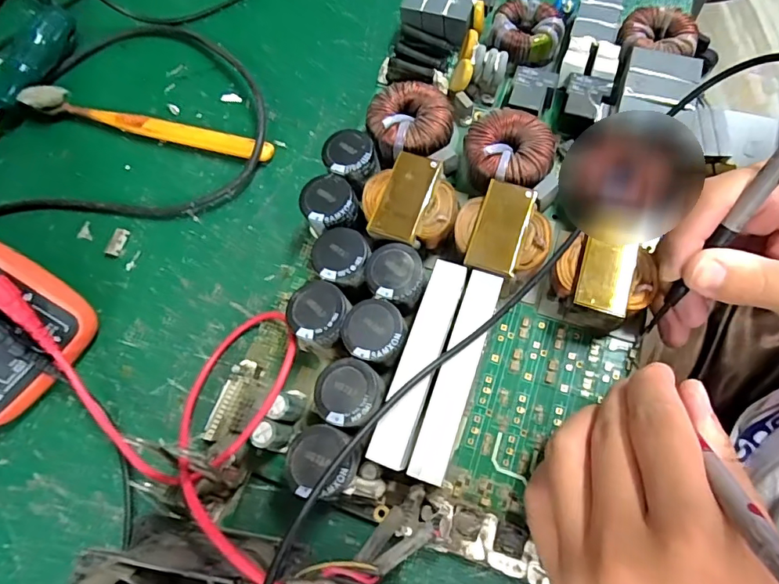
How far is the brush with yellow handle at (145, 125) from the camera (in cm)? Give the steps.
Edges: (20, 93), (272, 156)
Physical size ≈ 17.5 cm
Apparent size = sqrt((272 - 20)^2 + (156 - 93)^2) = 260 px
Focal length ≈ 490 px
Distance from the camera = focal length * physical size / apparent size = 490 * 17.5 / 260 = 33.0 cm
